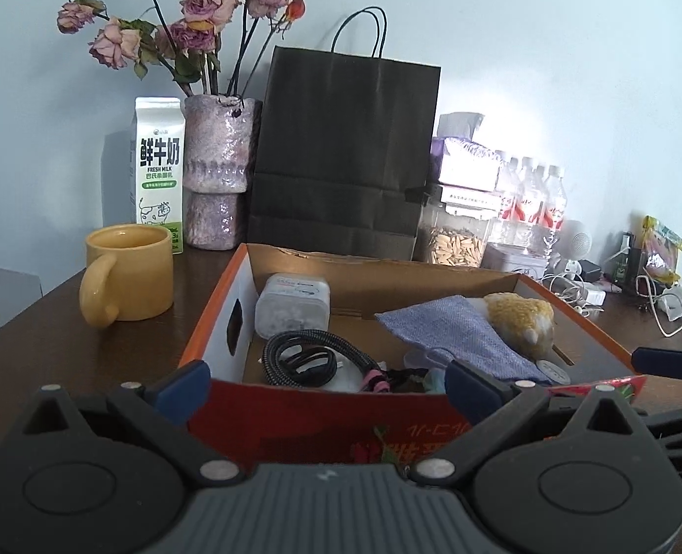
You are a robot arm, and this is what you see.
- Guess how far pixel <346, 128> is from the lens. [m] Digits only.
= 0.507
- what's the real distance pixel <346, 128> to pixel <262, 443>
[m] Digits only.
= 0.451
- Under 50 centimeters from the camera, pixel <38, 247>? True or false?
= false
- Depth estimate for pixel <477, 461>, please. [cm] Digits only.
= 6.3
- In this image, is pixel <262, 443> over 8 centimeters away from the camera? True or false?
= true
